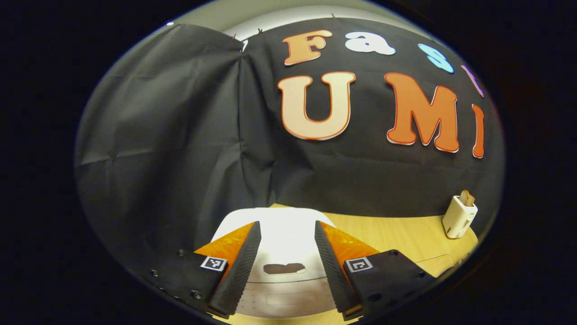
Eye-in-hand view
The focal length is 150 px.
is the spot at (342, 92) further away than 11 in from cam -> yes
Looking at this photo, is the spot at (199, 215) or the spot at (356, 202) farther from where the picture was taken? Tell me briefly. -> Probably the spot at (199, 215).
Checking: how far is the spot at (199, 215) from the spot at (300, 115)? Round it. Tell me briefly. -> Straight line: 24 in.
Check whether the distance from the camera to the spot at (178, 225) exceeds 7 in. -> yes
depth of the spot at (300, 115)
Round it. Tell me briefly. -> It's about 19 in away.
